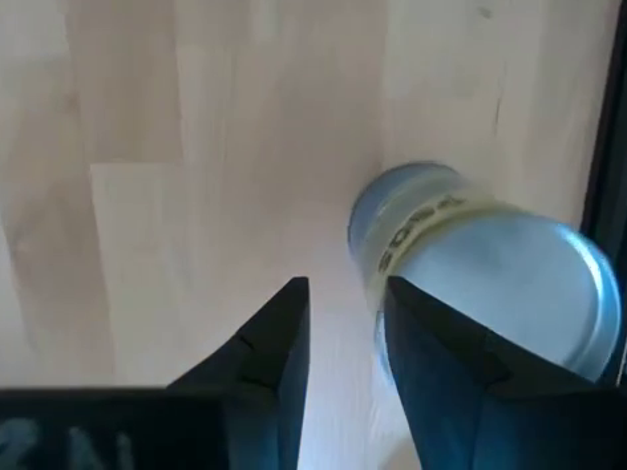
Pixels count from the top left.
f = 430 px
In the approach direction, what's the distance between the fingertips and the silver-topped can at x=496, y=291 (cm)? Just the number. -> 1.5
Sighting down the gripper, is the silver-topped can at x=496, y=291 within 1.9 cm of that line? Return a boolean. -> False
